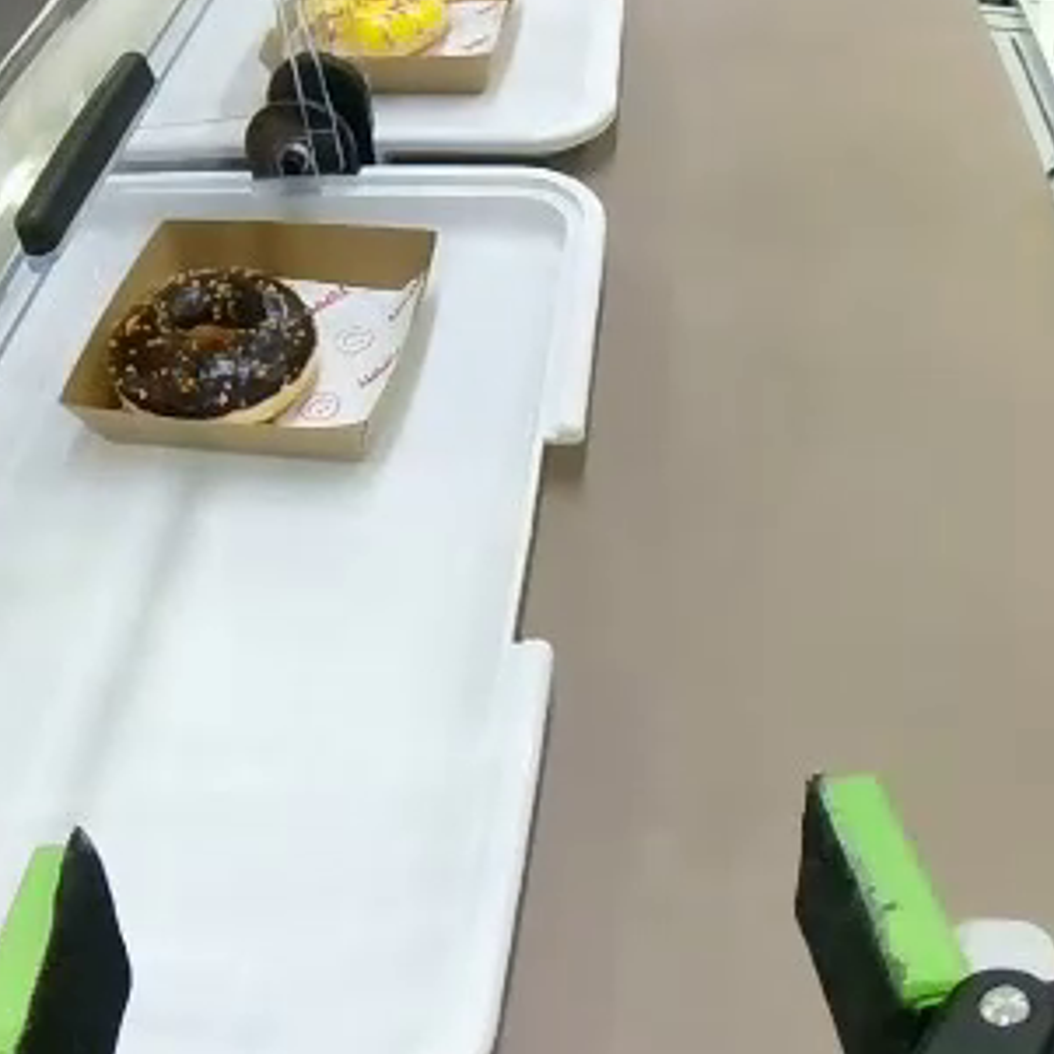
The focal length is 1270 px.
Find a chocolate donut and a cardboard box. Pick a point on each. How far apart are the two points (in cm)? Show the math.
Chocolate donut: at (215, 344), depth: about 55.4 cm
Cardboard box: at (369, 257), depth: about 59.9 cm
Gap across the image: about 8.3 cm
Depth gap = 59.9 - 55.4 = 4.5 cm
Straight-line distance = sqrt(gap across the image^2 + depth gap^2) = sqrt(8.3^2 + 4.5^2) = 9.4 cm
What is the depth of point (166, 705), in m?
0.46
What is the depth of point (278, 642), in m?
0.47
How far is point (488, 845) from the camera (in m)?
0.39
